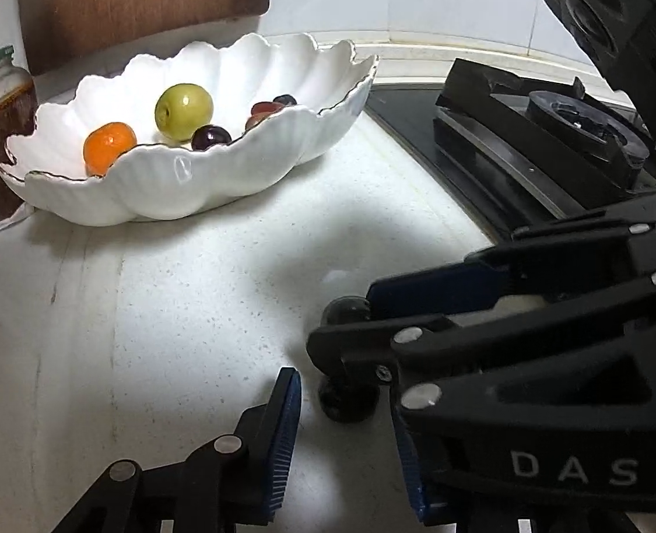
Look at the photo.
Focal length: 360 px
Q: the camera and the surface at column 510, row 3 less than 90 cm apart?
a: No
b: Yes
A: b
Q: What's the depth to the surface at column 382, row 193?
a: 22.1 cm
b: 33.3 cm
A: a
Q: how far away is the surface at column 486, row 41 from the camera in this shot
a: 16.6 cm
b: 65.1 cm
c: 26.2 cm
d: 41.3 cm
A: d
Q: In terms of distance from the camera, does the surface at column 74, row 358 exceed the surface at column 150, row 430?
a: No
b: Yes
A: b
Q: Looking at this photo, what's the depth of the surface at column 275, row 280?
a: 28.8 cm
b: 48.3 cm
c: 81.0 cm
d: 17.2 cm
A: d
